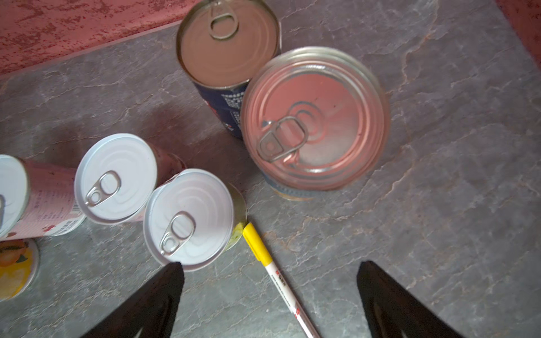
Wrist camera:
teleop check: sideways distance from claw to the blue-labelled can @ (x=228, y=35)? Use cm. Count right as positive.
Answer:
-2.9
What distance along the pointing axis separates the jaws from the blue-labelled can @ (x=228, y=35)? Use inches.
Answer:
3.7
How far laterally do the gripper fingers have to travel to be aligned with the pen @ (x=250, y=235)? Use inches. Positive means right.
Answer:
-0.7
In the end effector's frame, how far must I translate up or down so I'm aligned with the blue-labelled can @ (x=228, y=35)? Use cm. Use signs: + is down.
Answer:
-10.4
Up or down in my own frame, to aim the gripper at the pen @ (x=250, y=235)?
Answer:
down
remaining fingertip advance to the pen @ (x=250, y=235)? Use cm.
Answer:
8.3
